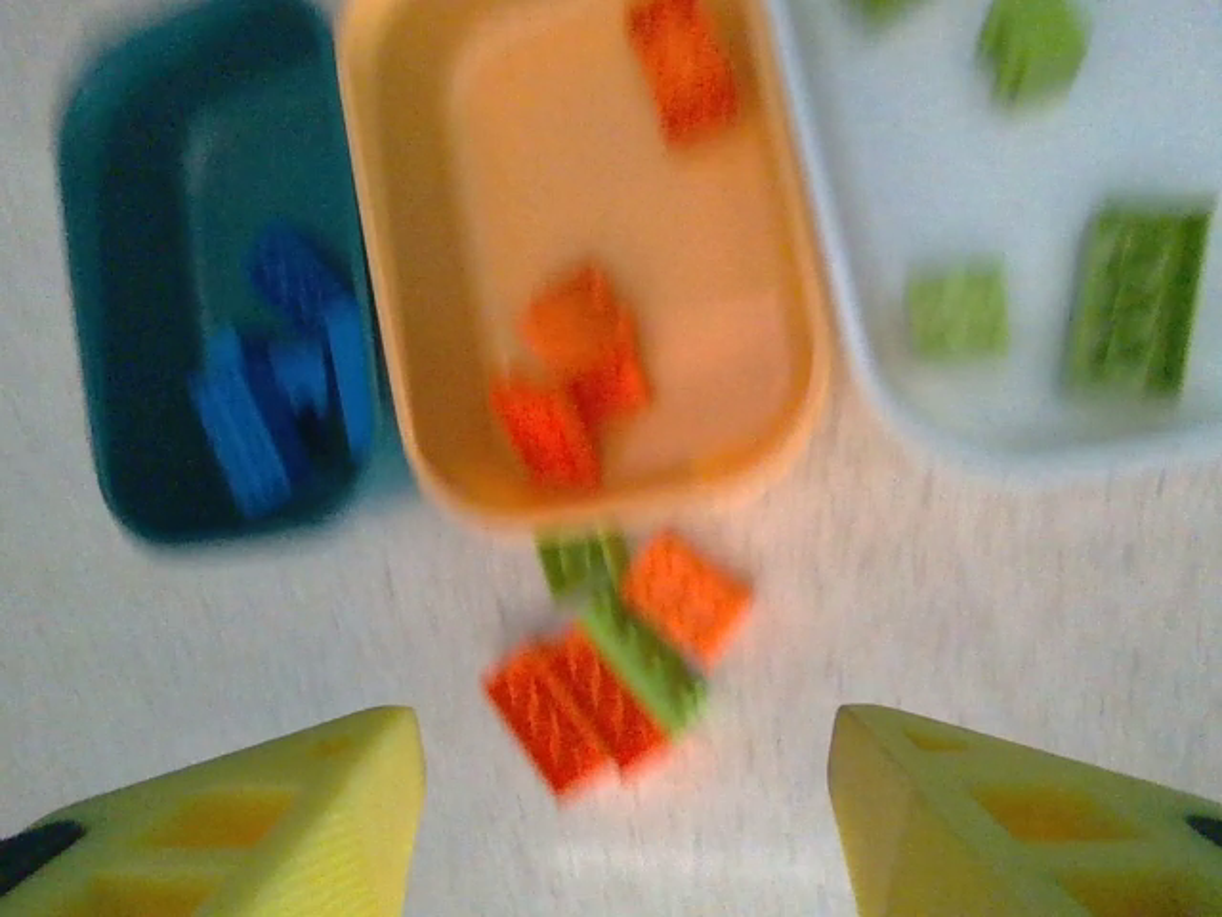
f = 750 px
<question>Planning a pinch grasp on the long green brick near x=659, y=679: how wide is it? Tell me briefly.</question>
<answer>About 0.022 metres across.</answer>
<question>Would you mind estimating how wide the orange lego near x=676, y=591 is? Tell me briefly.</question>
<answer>roughly 0.034 metres</answer>
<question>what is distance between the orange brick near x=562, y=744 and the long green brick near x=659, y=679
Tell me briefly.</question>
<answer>Just about 0.058 metres.</answer>
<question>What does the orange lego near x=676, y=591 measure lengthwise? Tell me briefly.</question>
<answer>around 0.049 metres</answer>
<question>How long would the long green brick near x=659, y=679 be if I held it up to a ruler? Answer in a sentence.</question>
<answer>That's around 0.060 metres.</answer>
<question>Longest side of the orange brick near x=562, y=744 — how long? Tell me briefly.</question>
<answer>Probably 0.059 metres.</answer>
